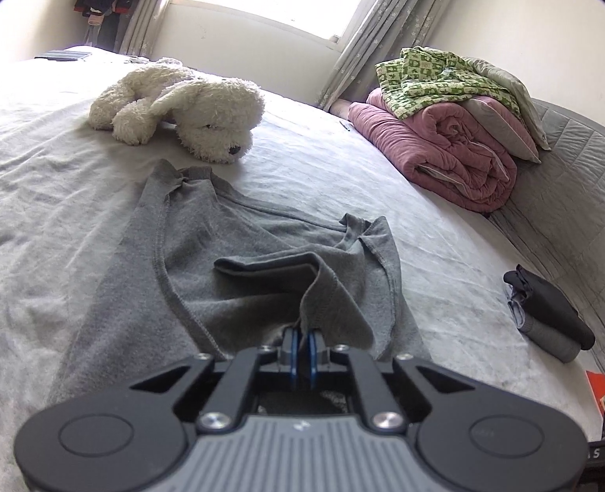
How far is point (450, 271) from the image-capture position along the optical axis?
0.417 m

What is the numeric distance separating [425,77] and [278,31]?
4.927 ft

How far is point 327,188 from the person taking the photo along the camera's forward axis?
0.466 metres

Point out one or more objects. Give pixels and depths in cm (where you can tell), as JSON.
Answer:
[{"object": "bed", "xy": [49, 192]}, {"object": "gray shirt", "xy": [242, 263], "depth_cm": 20.2}, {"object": "plush dog", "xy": [195, 105], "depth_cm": 32.6}]

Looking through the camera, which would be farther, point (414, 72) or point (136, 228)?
point (414, 72)

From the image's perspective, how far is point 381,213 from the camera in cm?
47.8

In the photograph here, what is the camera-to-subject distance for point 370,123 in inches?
40.78

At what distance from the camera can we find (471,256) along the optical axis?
52.2 cm

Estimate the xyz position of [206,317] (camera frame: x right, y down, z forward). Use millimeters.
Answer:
(-56, 41, 162)

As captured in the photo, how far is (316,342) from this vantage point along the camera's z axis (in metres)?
0.122

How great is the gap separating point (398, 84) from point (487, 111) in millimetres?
358

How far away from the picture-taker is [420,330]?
26.8cm

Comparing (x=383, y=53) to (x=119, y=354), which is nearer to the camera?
(x=119, y=354)

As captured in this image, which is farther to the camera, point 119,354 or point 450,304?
point 450,304

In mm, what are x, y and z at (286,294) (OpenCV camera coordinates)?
(-11, 34, 202)

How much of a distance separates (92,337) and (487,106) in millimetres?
1011

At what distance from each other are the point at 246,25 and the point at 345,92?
937mm

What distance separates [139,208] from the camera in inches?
8.69
